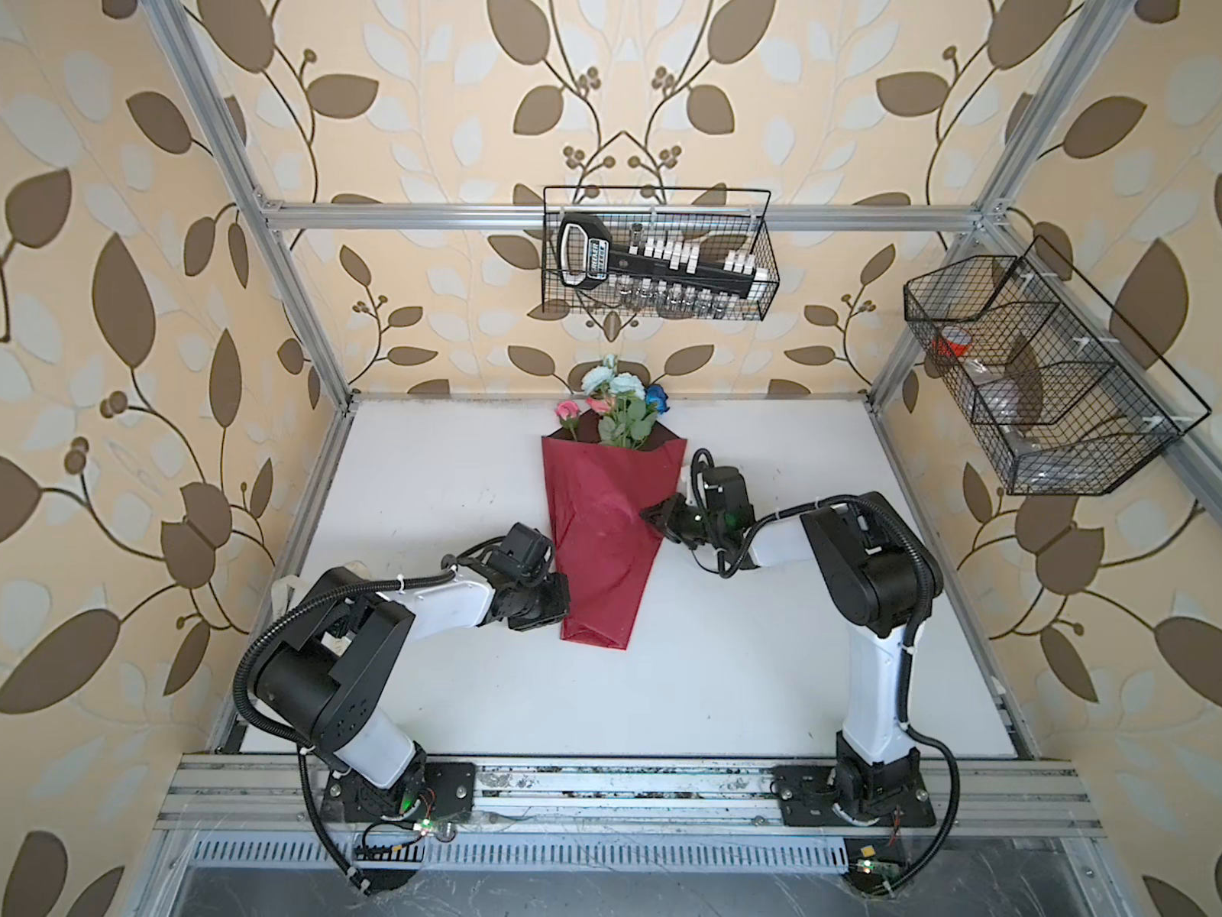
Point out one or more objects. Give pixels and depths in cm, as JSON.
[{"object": "black tool in basket", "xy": [588, 256], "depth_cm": 87.7}]
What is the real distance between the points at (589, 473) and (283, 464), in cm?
56.7
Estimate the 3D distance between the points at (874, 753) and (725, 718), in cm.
23.0
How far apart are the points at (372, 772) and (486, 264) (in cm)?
80.4
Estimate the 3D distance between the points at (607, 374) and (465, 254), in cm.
36.6
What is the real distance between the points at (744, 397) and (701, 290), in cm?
42.4
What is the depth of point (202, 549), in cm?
83.7
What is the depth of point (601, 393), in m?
1.179
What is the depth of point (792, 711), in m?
0.841
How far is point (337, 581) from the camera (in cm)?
49.9
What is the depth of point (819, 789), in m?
0.750
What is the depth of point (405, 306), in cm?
109.6
